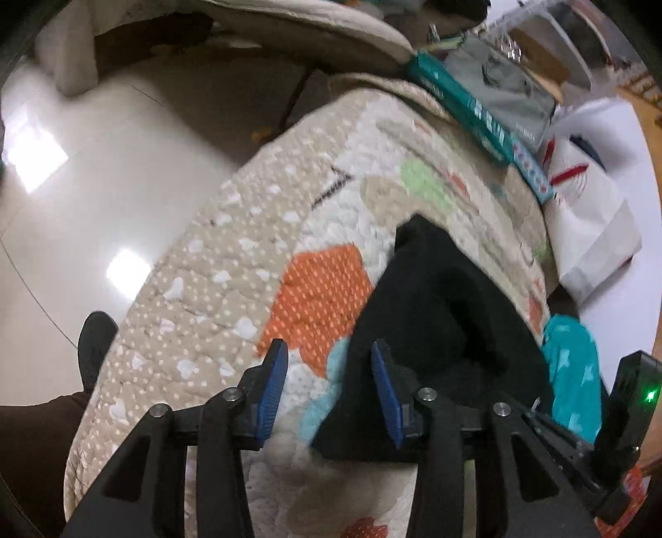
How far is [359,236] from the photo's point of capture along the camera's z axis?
19.9 centimetres

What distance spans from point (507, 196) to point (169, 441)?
0.716m

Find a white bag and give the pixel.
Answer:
(591, 214)

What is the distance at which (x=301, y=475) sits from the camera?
0.112 meters

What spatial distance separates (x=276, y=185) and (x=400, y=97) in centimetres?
37.7

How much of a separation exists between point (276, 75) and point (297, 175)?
1009 mm

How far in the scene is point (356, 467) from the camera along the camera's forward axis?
129 mm

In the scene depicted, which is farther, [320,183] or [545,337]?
[545,337]

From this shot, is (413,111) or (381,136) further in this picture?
(413,111)

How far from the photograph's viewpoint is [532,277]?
1.485ft

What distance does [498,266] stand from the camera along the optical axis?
0.360 meters

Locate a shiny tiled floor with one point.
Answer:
(103, 173)

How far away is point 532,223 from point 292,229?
694 mm

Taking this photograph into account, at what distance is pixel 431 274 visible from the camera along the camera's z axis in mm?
174

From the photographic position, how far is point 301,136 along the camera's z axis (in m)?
0.259

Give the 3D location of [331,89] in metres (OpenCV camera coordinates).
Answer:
(0.003, -0.390, 0.419)

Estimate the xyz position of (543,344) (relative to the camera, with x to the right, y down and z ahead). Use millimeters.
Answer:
(449, 139, 382)

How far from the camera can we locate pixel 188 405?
0.357 feet

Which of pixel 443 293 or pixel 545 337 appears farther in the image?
pixel 545 337
